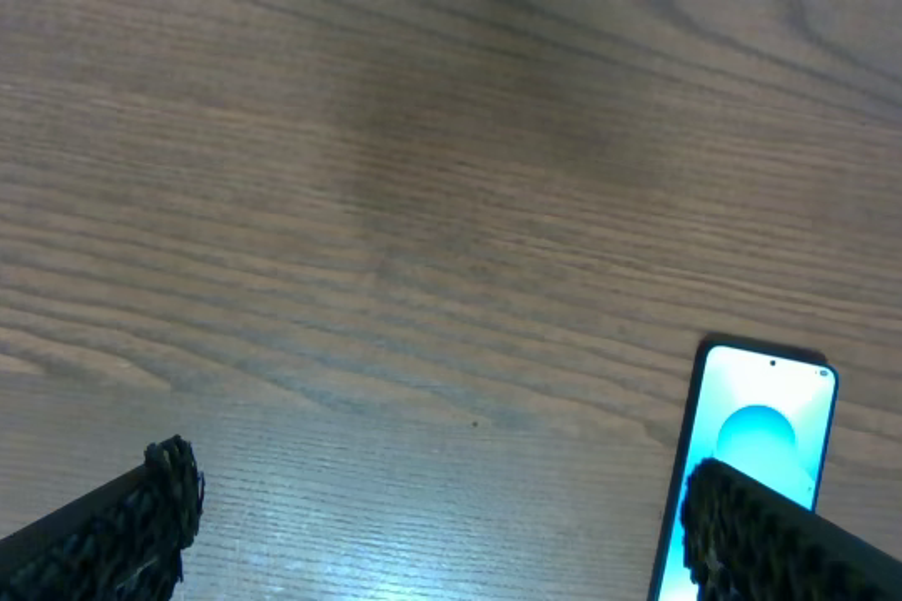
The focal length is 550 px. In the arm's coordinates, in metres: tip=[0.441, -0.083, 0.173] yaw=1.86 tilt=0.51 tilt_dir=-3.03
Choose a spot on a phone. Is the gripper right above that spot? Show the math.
Phone: pixel (759, 414)
Spot straight below the gripper: (402, 385)
Error right in the image ≈ 0.184 m
Error up in the image ≈ -0.014 m
Image right, in the arm's axes = (cos(yaw), sin(yaw)) = (cos(1.86), sin(1.86)) = (-0.285, 0.958)
Image up, in the arm's axes = (-sin(yaw), cos(yaw)) = (-0.958, -0.285)
Move = error right * image right + error up * image up = 0.184 * (-0.285, 0.958) + (-0.014) * (-0.958, -0.285) = (-0.039, 0.180) m
Goal = tip + move = (0.441, -0.083) + (-0.039, 0.180) = (0.402, 0.097) m
Distance to move = sqrt((-0.039)^2 + 0.180^2) = 0.184 m
Lined up (within 0.02 m)? 0.184 >= 0.02, so no
